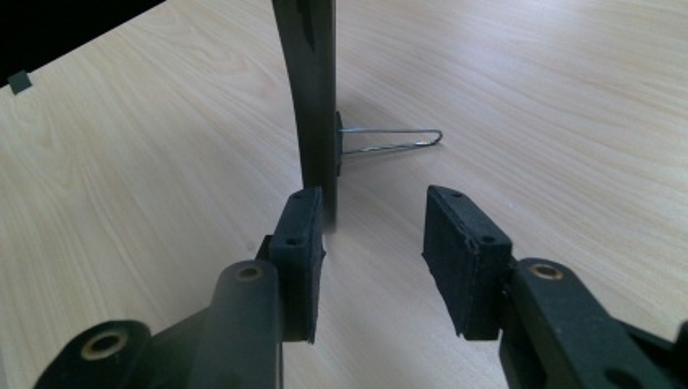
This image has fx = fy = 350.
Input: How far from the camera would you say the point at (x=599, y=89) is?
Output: Around 25.0 cm
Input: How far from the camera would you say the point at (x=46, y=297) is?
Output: Around 22.9 cm
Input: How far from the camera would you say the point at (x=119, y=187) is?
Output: Around 27.8 cm
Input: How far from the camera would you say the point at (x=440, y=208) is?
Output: Around 9.3 cm
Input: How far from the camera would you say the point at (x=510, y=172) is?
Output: Around 22.4 cm
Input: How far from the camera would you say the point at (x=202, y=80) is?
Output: Around 34.3 cm
